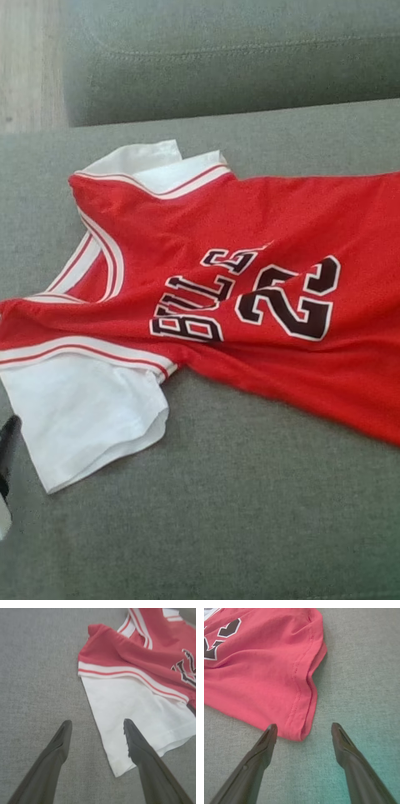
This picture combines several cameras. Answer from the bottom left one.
Find the depth of the white sleeve located at (135, 697). I need it in centimeters. A rough figure will do. Digits only.
Answer:
17
Can you tell how far the surface at (189, 745) is from the camera? I need it in centimeters. A rough figure will do. Digits only.
Answer:
19
Please report the distance between the lens and the surface at (148, 726). I need it in centimeters. A rough figure will do. Digits only.
Answer:
16
What's the depth of the surface at (73, 735) in this frame? I need it in centimeters. A rough figure will do. Digits only.
Answer:
14
Tell me if the surface at (195, 792) is nearer to the camera than 38 centimetres. Write 1 for yes and 0 for no.
Answer:
1
Find the depth of the surface at (111, 665). I need it in centimeters. A rough figure will do. Digits only.
Answer:
17
how far apart the surface at (120, 636) and the white sleeve located at (135, 697)
I need it in centimeters. A rough figure will do. Digits only.
Answer:
8
What is the true 3D distance from the surface at (111, 665) to the surface at (156, 707)? I need it in centimeters. A rough figure will do. Digits only.
Answer:
8
